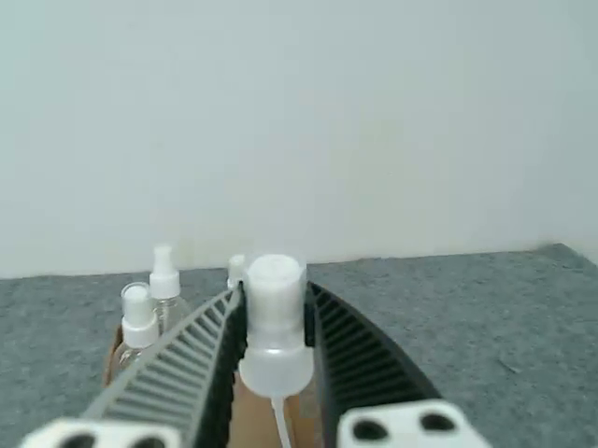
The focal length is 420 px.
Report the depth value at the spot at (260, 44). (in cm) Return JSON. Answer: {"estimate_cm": 44.0}
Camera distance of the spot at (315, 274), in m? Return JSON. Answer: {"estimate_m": 0.589}
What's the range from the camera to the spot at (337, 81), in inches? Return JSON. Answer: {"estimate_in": 19.0}
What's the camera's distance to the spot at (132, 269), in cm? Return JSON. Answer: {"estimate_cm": 52.9}
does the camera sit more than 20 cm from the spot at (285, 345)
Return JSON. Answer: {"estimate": false}
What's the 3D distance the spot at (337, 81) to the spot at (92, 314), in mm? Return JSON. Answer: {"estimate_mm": 377}
